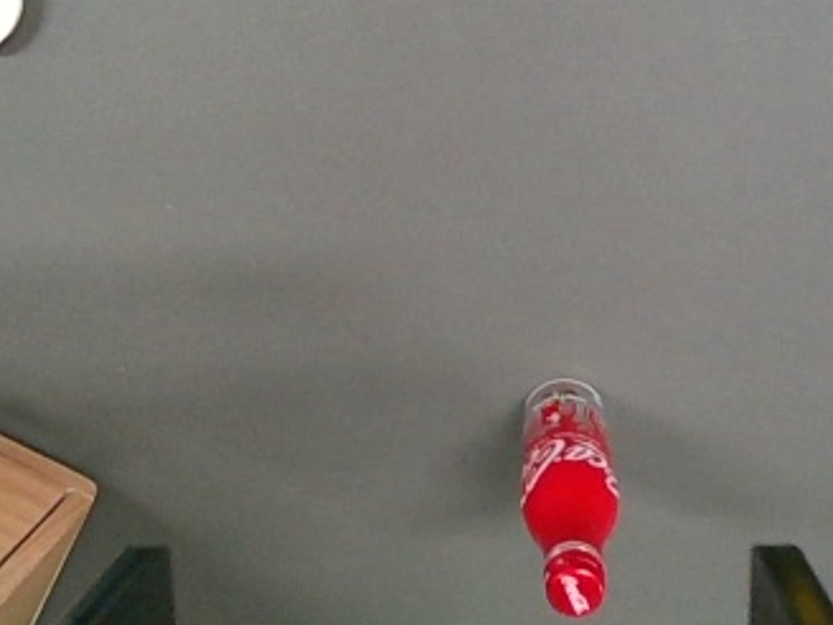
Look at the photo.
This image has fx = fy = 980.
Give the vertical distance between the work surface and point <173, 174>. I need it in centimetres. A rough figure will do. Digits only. 0
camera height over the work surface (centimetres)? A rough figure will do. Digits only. 57
